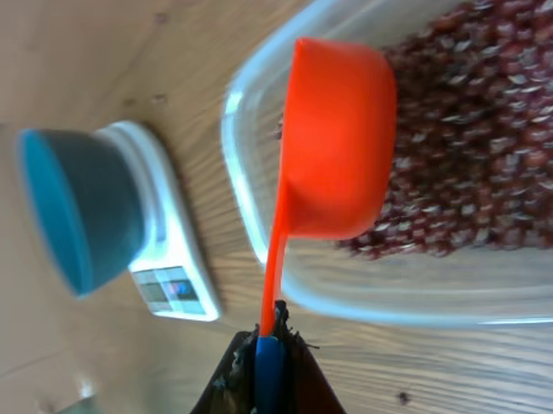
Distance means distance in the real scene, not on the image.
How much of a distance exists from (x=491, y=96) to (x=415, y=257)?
10.3 cm

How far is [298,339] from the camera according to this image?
87 mm

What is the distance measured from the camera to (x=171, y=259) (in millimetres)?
395

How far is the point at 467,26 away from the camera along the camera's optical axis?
0.443 feet

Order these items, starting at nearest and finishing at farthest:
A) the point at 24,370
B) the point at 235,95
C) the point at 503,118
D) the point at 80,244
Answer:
the point at 503,118 → the point at 235,95 → the point at 80,244 → the point at 24,370

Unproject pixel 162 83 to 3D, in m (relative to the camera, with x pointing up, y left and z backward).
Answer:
(0.115, 0.106, -0.366)

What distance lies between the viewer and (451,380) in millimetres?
218

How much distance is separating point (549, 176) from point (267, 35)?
18.8 cm

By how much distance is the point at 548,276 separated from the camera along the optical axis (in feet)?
0.551

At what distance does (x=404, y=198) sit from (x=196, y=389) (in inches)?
16.94

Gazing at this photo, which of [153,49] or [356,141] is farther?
[153,49]

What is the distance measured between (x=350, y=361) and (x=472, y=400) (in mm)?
83

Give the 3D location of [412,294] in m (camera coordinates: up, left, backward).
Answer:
(-0.050, -0.077, -0.222)

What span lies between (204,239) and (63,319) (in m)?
0.850

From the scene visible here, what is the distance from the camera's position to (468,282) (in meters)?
0.196

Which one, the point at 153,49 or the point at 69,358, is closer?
the point at 153,49

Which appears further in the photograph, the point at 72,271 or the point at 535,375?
the point at 72,271

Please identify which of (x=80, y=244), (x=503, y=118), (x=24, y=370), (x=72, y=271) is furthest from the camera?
(x=24, y=370)

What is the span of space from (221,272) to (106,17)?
29.5cm

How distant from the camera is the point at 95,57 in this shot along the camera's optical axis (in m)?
0.464

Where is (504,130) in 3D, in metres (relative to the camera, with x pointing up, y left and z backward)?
(0.027, -0.079, -0.135)

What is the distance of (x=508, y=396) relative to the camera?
19.6 cm

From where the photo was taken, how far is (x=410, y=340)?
0.232 metres
